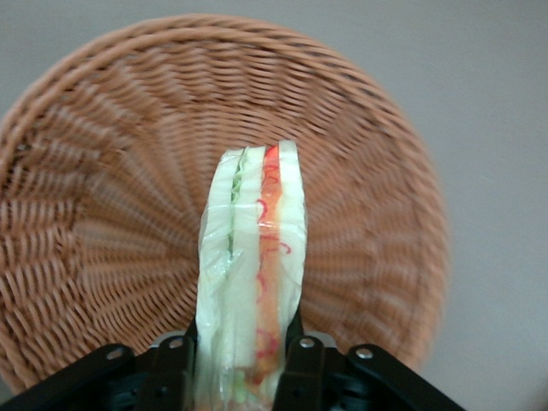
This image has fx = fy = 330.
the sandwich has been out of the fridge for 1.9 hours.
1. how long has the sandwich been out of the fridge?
1.9 hours
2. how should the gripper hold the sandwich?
grip it lightly so the soft bread and filling don't get squashed.
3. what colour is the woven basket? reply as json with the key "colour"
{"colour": "light brown"}
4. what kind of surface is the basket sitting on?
a plain greyish surface
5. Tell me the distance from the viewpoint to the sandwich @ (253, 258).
5.4 inches
